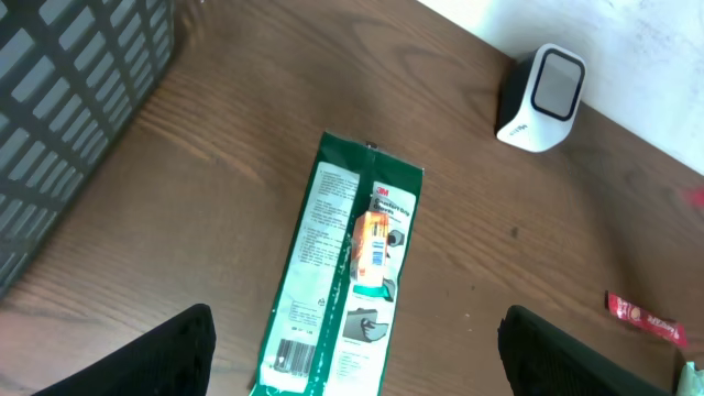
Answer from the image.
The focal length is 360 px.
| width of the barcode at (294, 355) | 3.5 centimeters |
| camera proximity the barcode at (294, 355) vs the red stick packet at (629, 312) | the barcode |
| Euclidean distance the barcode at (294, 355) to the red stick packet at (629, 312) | 50.3 centimeters |
